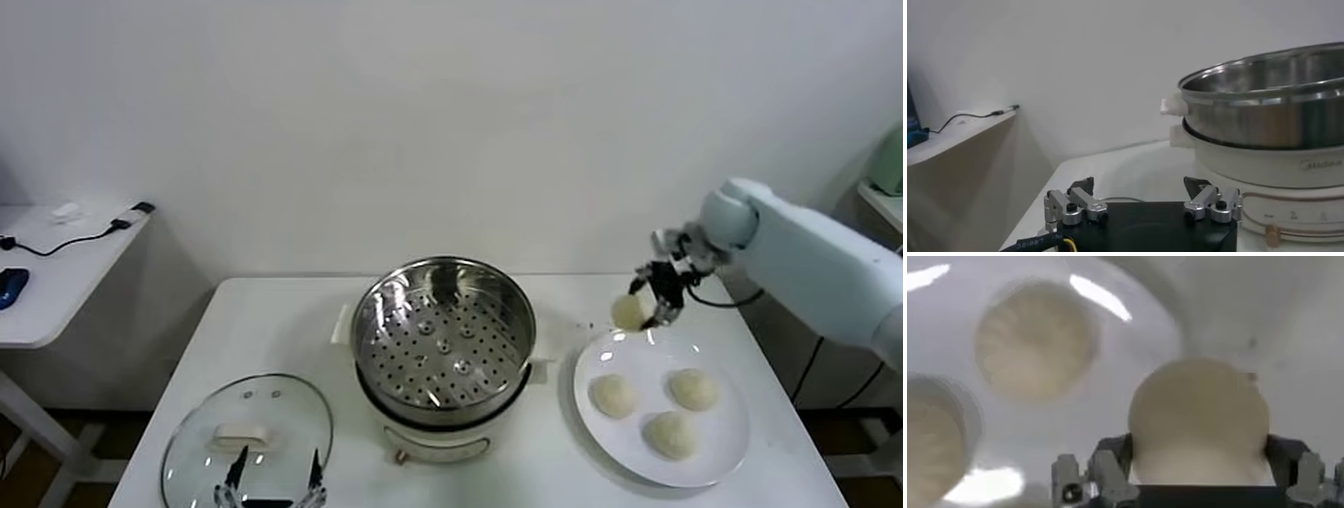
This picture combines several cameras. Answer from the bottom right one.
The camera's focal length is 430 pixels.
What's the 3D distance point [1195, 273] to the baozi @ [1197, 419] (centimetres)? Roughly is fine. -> 21 centimetres
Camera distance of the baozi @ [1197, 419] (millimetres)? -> 224 millimetres
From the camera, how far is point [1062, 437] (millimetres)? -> 377 millimetres
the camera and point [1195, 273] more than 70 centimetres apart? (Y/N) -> N
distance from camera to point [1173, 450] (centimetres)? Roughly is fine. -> 22 centimetres
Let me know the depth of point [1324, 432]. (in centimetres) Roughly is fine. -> 41 centimetres
